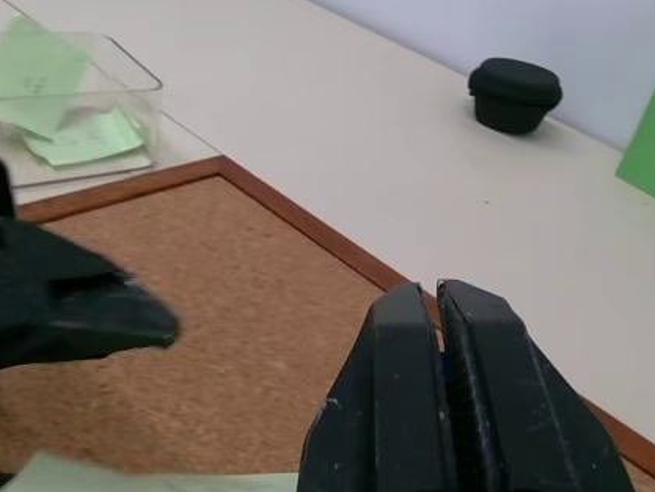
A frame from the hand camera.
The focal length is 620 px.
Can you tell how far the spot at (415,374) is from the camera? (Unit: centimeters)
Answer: 6.9
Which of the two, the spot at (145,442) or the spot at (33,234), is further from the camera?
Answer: spot at (145,442)
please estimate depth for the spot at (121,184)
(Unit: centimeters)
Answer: 35.3
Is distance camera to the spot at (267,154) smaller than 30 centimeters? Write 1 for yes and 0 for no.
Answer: 0
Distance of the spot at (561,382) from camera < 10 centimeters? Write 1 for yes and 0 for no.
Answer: 1
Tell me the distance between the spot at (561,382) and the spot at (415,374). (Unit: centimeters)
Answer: 1.8
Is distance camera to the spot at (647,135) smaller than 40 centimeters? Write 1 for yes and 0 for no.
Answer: 0
